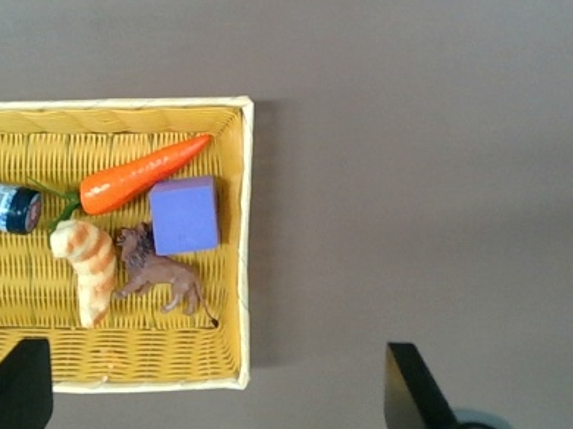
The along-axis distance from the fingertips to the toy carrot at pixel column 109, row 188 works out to 15.9in.
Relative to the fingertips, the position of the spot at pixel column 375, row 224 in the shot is higher.
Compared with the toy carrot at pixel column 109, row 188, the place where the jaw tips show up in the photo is lower.
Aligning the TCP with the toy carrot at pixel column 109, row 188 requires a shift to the left.
